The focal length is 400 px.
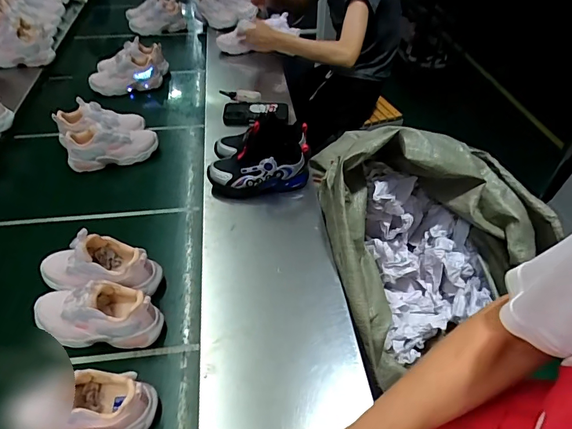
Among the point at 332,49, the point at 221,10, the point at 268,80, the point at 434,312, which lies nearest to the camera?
the point at 434,312

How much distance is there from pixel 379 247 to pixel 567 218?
1014 millimetres

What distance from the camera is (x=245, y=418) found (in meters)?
0.556

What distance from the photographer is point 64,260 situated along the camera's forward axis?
68.0 cm

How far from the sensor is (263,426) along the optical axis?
548 mm

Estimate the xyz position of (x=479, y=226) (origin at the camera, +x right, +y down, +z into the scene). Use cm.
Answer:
(38.7, 2.4, 80.3)

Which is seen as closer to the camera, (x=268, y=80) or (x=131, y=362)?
(x=131, y=362)

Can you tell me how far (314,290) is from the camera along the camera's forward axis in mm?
680

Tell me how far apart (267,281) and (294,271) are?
0.052m

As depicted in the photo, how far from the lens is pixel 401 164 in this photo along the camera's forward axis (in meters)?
0.819

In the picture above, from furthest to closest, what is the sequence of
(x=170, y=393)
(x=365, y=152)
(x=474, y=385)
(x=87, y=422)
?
(x=365, y=152) > (x=170, y=393) > (x=87, y=422) > (x=474, y=385)

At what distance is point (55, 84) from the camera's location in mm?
1197

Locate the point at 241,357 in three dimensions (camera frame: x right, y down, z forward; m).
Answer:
(-0.068, 0.215, 0.605)

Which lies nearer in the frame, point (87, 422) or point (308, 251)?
point (87, 422)

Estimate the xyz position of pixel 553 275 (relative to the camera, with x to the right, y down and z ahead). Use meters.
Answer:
(0.205, 0.047, 0.308)

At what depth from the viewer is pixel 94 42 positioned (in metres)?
1.451

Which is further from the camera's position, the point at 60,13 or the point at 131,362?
the point at 60,13

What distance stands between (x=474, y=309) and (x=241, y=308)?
45.7 centimetres

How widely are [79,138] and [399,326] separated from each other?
2.553 feet

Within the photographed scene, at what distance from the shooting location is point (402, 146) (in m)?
0.766

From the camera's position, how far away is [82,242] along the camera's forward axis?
0.632 metres

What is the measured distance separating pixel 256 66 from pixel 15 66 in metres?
0.710

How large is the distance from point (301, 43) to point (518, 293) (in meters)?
0.913
